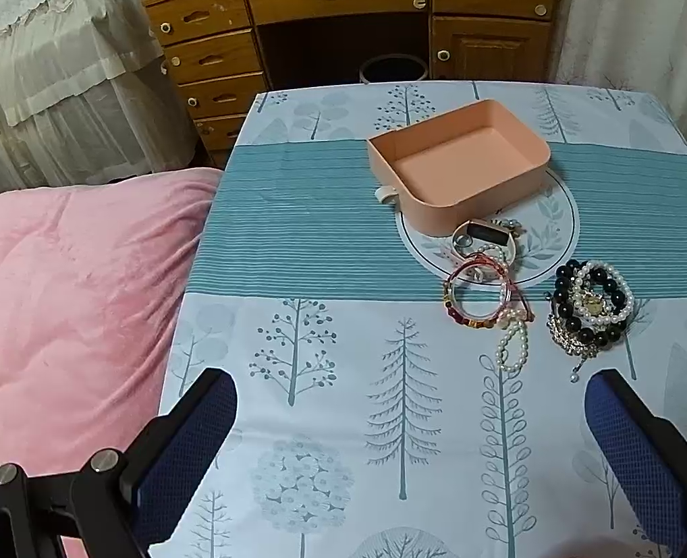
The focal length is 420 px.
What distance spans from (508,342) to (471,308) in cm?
4.8

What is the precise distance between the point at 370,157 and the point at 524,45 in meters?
0.821

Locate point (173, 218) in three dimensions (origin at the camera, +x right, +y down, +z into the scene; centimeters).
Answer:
(-30.0, -10.0, 68.0)

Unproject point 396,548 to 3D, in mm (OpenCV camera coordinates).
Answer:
(34, 217, 281)

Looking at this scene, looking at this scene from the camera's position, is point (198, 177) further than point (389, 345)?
Yes

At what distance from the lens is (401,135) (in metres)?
0.457

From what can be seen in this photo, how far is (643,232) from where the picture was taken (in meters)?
0.377

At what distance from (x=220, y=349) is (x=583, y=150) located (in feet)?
1.614

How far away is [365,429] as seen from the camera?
0.337 metres

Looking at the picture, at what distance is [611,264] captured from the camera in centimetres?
36.6

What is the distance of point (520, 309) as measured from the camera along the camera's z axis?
36.1 cm

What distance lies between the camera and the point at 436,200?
44.3cm

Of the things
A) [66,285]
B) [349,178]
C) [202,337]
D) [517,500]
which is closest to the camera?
[517,500]

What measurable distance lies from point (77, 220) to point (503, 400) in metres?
0.839

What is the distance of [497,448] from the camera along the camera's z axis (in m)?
0.306

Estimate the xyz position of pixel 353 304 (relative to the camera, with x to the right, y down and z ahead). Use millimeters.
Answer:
(9, 25, 399)

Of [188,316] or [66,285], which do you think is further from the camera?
[66,285]

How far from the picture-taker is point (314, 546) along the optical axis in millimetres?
292

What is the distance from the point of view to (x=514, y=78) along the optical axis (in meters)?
1.029

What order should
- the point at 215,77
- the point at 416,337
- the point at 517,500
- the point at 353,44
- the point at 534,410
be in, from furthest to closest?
1. the point at 353,44
2. the point at 215,77
3. the point at 416,337
4. the point at 534,410
5. the point at 517,500

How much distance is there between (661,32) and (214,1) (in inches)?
43.05

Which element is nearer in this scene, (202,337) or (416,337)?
(416,337)

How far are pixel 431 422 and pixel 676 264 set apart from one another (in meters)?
0.320
